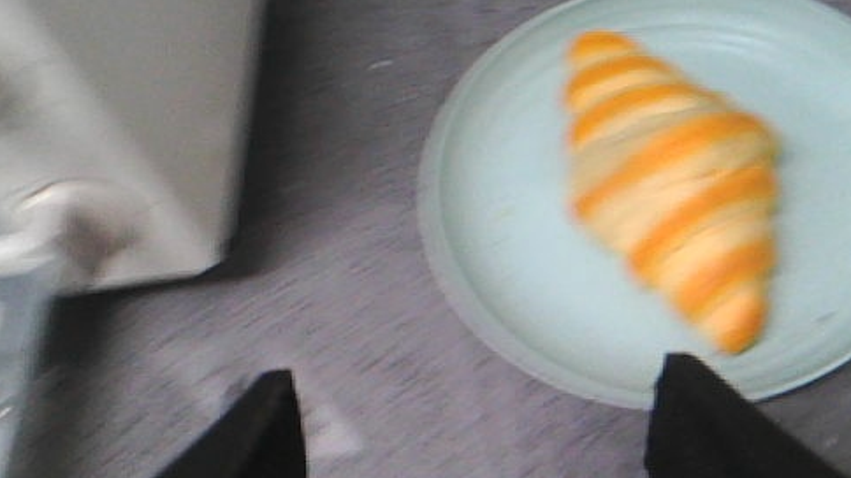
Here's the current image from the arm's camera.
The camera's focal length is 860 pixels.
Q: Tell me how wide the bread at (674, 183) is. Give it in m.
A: 0.073 meters
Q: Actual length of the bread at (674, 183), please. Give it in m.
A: 0.117 meters
